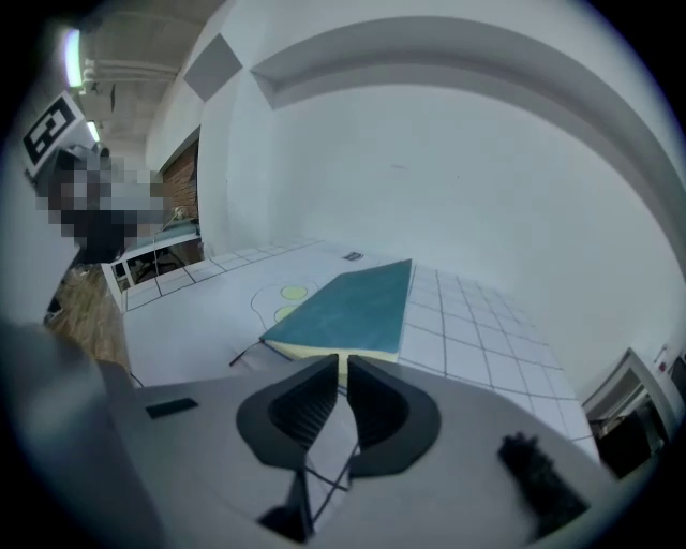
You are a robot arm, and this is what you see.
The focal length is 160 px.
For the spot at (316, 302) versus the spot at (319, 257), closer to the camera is the spot at (316, 302).
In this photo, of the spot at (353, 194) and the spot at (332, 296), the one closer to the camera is the spot at (332, 296).
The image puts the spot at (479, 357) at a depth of 17.9 centimetres.
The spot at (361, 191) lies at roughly 48.8 centimetres from the camera.
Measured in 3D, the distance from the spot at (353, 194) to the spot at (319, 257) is 24.8 centimetres.
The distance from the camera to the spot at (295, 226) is 65.3 centimetres.
